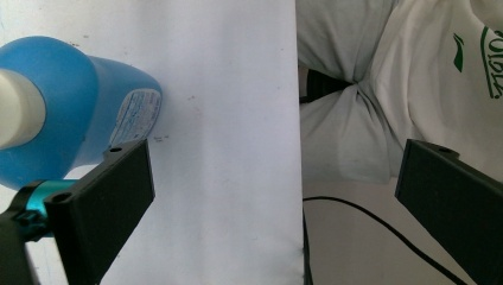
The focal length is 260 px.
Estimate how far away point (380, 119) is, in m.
0.423
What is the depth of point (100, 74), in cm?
14.0
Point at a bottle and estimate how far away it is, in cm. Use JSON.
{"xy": [81, 101], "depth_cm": 12.7}
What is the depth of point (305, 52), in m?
0.454
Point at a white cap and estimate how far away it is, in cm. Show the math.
Pixel: (21, 100)
Opposite edges: (23, 76), (23, 143)
Span in pixels = 143 - 76 = 67 px
Actual span ≈ 2.8 cm
Distance = focal length × actual span / span in pixels = 260 × 2.8 / 67 = 10.9 cm
